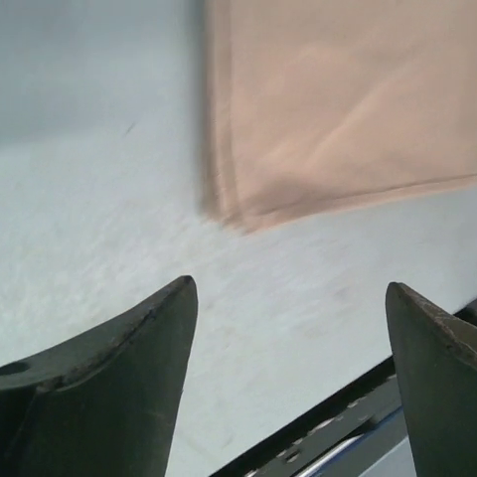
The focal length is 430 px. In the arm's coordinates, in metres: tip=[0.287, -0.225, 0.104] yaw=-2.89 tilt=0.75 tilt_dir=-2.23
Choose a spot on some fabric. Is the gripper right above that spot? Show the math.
Fabric: at (358, 84)
Where the gripper would land: (181, 210)
Offset right in the image ≈ 0.117 m
Offset up in the image ≈ 0.054 m
Image right, in the arm's axes = (cos(yaw), sin(yaw)) = (cos(-2.89), sin(-2.89)) = (-0.969, -0.249)
Image up, in the arm's axes = (-sin(yaw), cos(yaw)) = (0.249, -0.969)
Move = offset right × image right + offset up × image up = 0.117 × (-0.969, -0.249) + 0.054 × (0.249, -0.969) = (-0.100, -0.081) m
Goal = tip + move = (0.287, -0.225) + (-0.100, -0.081) = (0.187, -0.306) m
Length of the move = √((-0.100)² + (-0.081)²) = 0.129 m
Lined up (within 0.02 m)? 0.129 ≥ 0.02, so no
